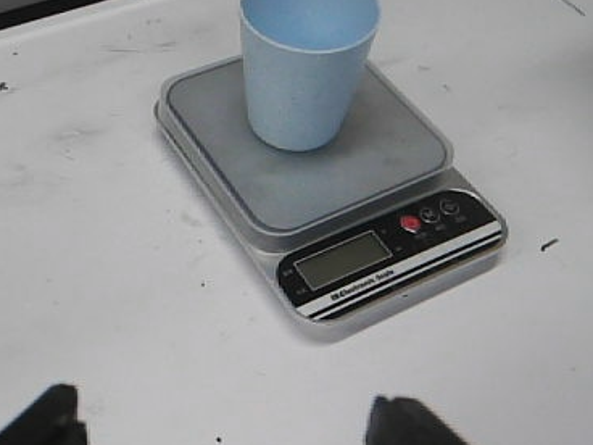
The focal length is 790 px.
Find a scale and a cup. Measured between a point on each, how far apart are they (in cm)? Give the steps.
Scale: at (360, 226), depth ≈ 45.6 cm
Cup: at (310, 18), depth ≈ 45.4 cm
Difference in the image plane ≈ 12.3 cm
Depth difference = 45.6 − 45.4 = 0.2 cm
Distance = √(difference in the image plane² + depth difference²) = √(12.3² + 0.2²) = 12.3 cm
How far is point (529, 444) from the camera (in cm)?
40.2
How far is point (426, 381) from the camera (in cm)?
42.1
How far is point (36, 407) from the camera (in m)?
0.11
